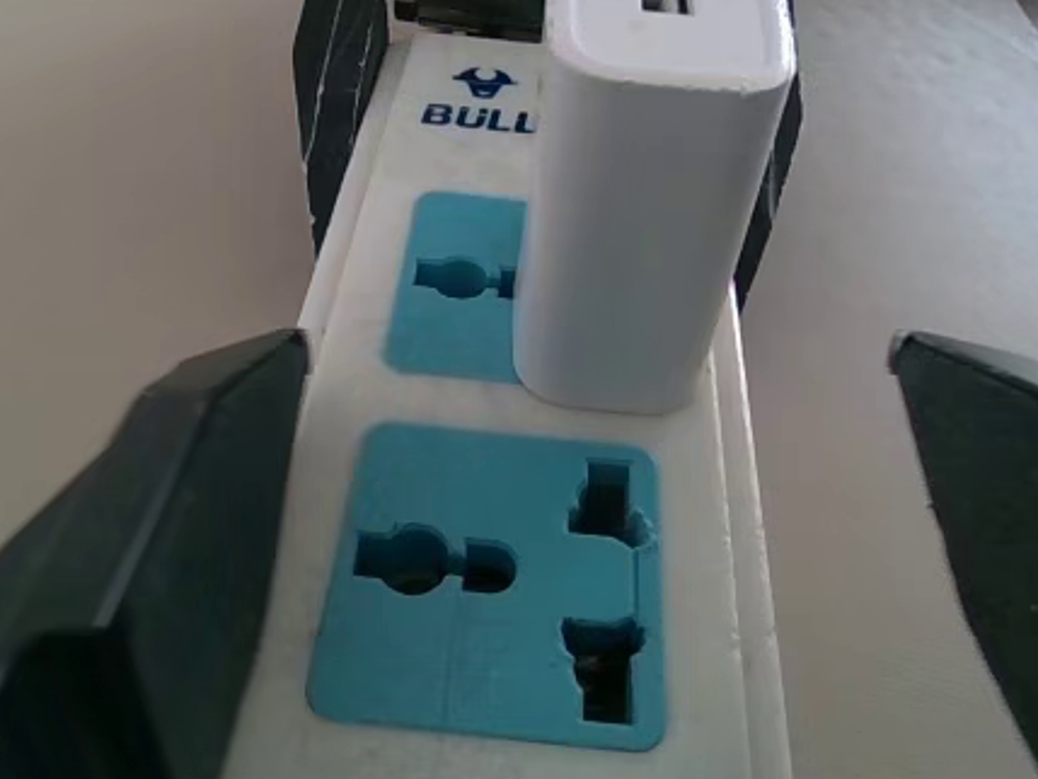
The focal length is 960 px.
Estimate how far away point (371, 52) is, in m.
0.168
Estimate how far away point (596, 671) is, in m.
0.093
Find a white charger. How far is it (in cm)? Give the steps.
Location: (666, 81)
Edges: (541, 146), (762, 167)
Size in pixels = sqrt((762 - 541)^2 + (167 - 146)^2) = 222 px
True size ≈ 2.1 cm
Distance = focal length * true size / size in pixels = 960 * 2.1 / 222 = 9.1 cm
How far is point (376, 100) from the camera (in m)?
0.154
